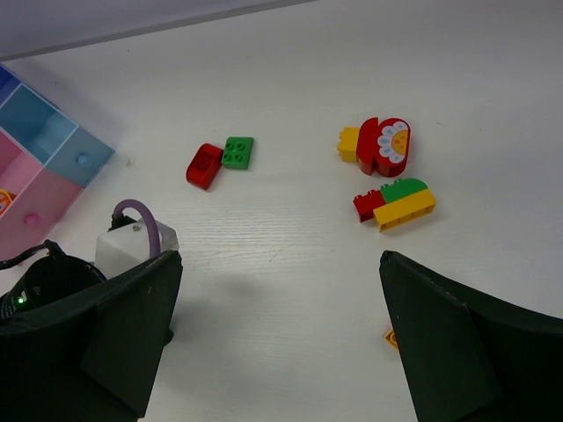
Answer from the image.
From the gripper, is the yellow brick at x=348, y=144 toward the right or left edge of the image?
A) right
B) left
A) right
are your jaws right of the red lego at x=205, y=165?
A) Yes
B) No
A) Yes
